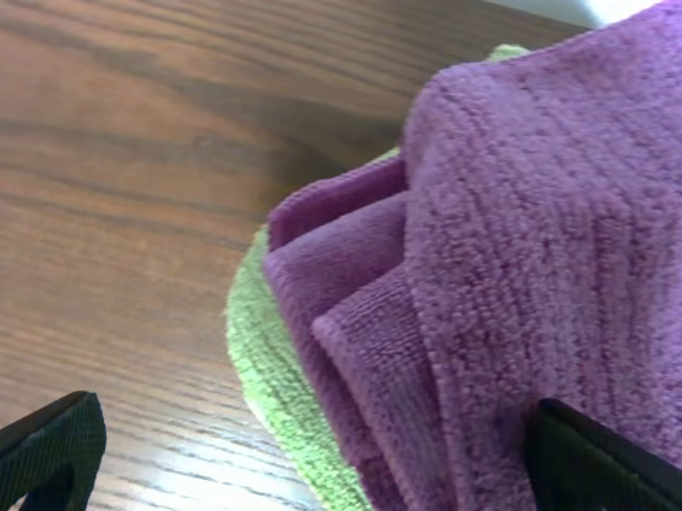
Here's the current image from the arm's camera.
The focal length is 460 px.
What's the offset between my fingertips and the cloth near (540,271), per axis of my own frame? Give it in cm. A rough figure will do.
Right 5 cm, up 3 cm, forward 1 cm.
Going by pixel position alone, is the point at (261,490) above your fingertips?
No.
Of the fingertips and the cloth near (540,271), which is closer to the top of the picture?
The cloth near (540,271).
